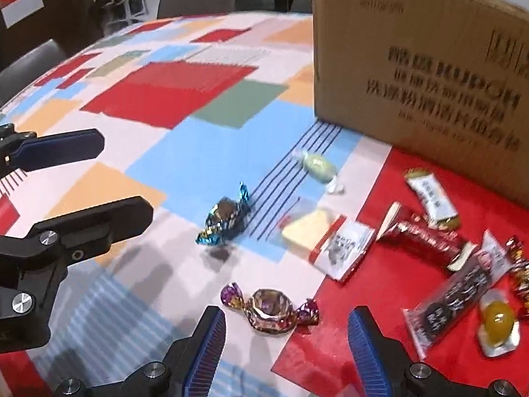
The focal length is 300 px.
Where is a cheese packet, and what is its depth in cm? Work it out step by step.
Position in the image: (326, 240)
Edge pixels: (286, 212), (361, 259)
Apparent span = sqrt((361 - 286)^2 + (259 - 212)^2) = 89 px
True span: about 6.0 cm
Distance from the camera = focal length * true span / apparent span = 300 * 6.0 / 89 = 20.2 cm
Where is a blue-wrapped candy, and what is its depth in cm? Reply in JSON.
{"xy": [227, 215], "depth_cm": 19.3}
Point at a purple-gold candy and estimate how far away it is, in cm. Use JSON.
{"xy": [271, 309], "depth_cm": 15.8}
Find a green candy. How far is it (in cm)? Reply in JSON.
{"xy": [317, 164], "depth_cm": 22.8}
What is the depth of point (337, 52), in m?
0.208
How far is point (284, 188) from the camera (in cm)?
22.7
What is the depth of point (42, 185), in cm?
26.5
